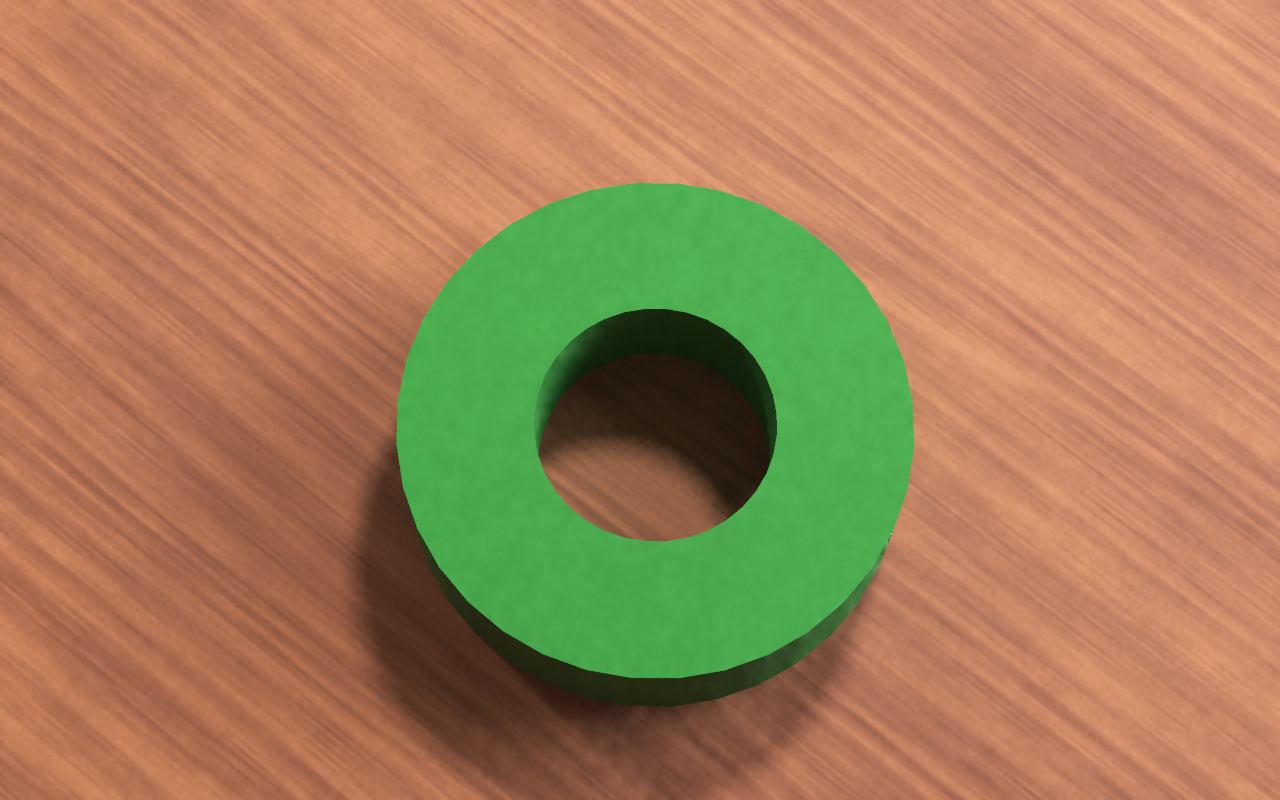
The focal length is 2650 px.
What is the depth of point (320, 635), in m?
0.359
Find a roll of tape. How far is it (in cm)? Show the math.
Position in the image: (710, 313)
Opposite edges: (561, 687), (740, 197)
Apparent span = √((740 - 561)² + (687 - 197)²) = 522 px
Real span ≈ 7.0 cm
Depth = focal length × real span / apparent span = 2650 × 7.0 / 522 = 35.5 cm
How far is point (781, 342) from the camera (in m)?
0.352
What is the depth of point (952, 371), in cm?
37.1
